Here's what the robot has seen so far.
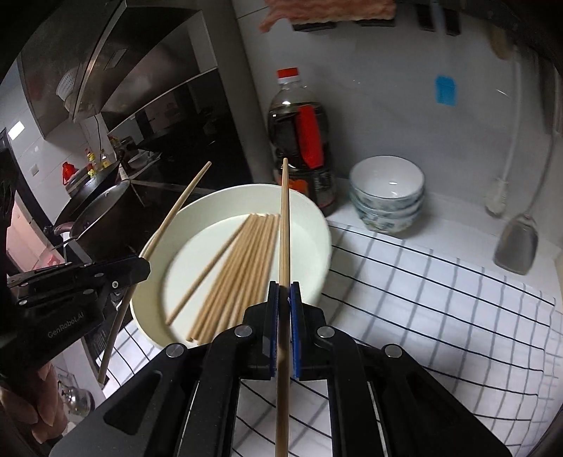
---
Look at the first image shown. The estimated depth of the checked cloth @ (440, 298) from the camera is 225 mm.
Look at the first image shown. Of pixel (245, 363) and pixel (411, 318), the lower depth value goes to pixel (245, 363).
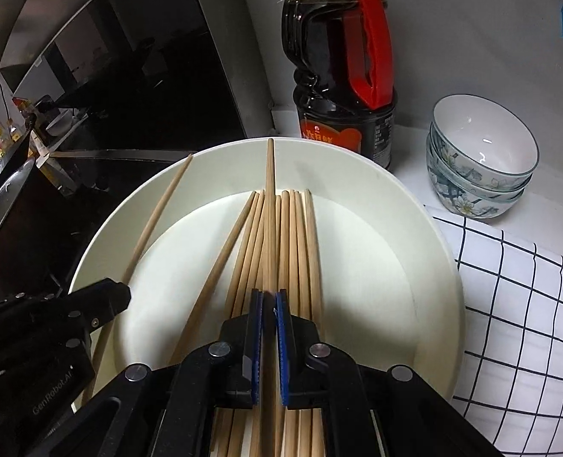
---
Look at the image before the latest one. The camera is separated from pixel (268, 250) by 315 mm.
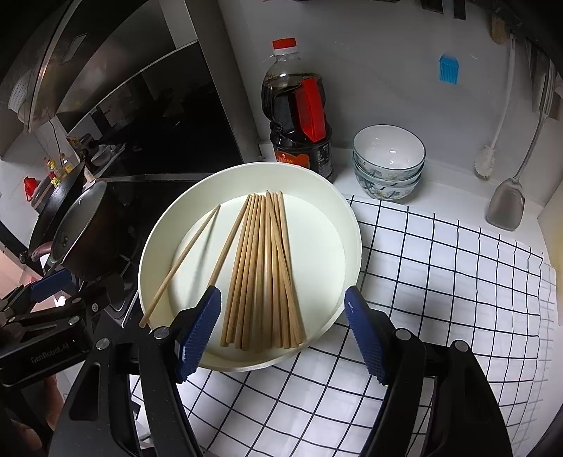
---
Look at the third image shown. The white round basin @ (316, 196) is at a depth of 303 mm.
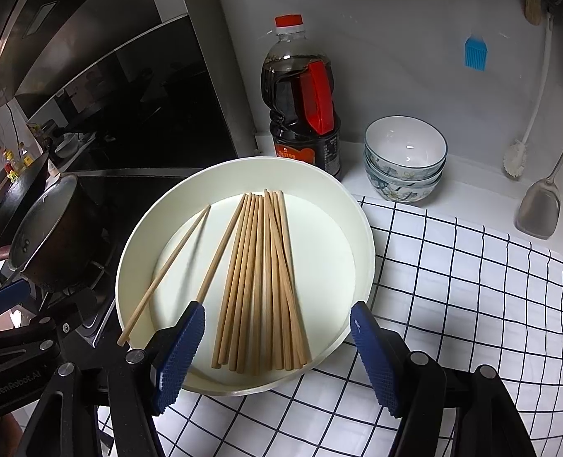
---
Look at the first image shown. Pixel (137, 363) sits 236 mm from the camera.
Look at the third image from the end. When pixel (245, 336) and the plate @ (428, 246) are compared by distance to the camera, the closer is pixel (245, 336).
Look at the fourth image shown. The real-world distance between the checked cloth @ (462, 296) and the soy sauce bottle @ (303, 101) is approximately 309 mm.
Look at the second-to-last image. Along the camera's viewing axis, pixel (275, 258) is 281 mm out.
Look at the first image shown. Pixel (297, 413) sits 178 mm from the camera.
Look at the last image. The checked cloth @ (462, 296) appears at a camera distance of 249 mm.
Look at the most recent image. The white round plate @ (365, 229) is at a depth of 238 mm.
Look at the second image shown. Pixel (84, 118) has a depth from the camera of 764 mm.
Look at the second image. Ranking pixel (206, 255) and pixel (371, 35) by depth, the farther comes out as pixel (206, 255).
